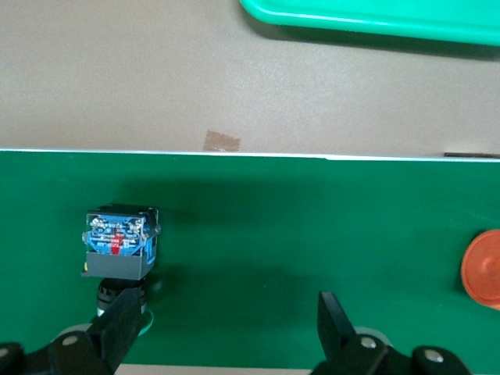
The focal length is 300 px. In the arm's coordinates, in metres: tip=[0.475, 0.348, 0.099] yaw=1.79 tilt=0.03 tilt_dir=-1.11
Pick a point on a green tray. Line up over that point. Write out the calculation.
Green tray: pixel (466, 21)
Spot straight below the gripper: (236, 272)
Gap right in the picture ≈ 0.178 m
Gap up in the picture ≈ 0.179 m
Picture right, in the arm's axes = (cos(yaw), sin(yaw)) = (cos(1.79), sin(1.79)) = (-0.217, 0.976)
Picture up, in the arm's axes = (-sin(yaw), cos(yaw)) = (-0.976, -0.217)
Move = gap right · picture right + gap up · picture up = 0.178 · (-0.217, 0.976) + 0.179 · (-0.976, -0.217) = (-0.213, 0.135) m
Target = tip + move = (0.475, 0.348) + (-0.213, 0.135) = (0.262, 0.483) m
Length of the move = √((-0.213)² + 0.135²) = 0.252 m
Lined up already (within 0.02 m)? 0.252 ≥ 0.02, so no
